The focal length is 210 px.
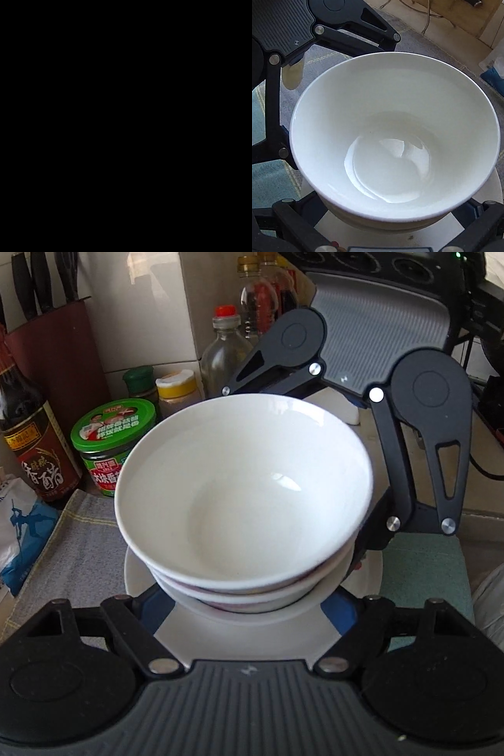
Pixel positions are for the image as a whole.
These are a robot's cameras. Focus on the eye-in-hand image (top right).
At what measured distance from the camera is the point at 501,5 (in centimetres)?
32.5

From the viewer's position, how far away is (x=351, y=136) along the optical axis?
140 mm

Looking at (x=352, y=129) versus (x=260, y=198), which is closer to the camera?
(x=352, y=129)

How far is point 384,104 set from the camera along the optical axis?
0.145 m

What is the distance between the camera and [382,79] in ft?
0.454

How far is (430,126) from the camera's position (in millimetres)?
137

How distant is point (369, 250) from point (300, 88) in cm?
29.0

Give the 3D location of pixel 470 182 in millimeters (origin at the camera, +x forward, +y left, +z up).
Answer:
(87, -41, -25)

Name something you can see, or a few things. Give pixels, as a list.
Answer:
- plate (493, 193)

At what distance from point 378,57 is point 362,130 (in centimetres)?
4.9

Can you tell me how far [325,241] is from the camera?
0.060 metres

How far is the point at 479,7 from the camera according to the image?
295mm

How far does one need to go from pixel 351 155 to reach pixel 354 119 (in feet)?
0.079

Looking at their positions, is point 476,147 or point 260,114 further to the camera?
point 260,114

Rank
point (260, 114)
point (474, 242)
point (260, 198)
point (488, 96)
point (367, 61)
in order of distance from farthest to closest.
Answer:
point (488, 96)
point (260, 114)
point (260, 198)
point (367, 61)
point (474, 242)

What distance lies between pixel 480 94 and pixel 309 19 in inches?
4.95

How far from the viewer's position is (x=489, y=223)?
2.70 inches

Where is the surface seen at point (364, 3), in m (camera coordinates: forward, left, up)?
(0.158, 0.013, 0.101)
